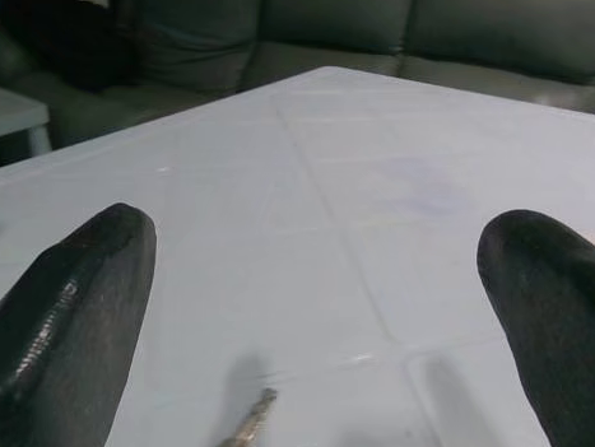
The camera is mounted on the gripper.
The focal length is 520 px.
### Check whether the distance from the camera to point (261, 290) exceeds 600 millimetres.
No

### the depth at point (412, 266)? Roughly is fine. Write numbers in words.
Three hundred four millimetres

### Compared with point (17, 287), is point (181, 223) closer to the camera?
No

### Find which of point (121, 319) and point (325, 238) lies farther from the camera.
Point (325, 238)

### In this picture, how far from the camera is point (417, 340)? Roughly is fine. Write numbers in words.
Two hundred forty-seven millimetres

